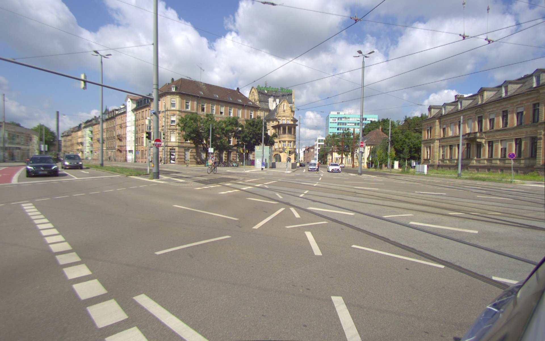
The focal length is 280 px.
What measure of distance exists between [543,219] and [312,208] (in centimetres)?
660

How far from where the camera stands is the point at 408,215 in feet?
26.8

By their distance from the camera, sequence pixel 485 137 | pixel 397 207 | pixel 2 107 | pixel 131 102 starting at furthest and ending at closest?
pixel 131 102 → pixel 2 107 → pixel 485 137 → pixel 397 207

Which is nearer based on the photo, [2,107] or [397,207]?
[397,207]

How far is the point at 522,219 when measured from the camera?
792 centimetres

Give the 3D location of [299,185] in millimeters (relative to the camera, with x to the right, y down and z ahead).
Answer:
(1929, 1097, 17834)

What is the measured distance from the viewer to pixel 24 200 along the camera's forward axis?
1033 cm

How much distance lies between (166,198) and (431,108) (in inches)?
2545

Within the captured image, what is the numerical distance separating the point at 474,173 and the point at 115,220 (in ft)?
147

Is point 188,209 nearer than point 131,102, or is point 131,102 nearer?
point 188,209

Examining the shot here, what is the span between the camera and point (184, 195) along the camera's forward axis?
1149cm

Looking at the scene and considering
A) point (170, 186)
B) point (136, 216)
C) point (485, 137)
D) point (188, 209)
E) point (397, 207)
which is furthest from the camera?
point (485, 137)

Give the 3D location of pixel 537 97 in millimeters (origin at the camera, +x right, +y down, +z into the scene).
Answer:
(34025, -8487, 35671)

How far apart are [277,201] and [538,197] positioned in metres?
12.8

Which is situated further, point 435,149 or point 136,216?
point 435,149

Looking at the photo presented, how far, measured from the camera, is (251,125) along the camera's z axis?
217 ft

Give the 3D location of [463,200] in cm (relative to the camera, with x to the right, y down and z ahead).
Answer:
(830, 136, 1204)

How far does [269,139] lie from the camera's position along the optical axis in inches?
2637

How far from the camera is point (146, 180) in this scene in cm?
1788

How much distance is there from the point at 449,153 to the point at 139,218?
61.3m

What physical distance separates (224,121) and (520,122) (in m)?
48.3

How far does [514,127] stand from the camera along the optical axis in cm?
3910

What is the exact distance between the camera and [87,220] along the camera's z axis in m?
6.99
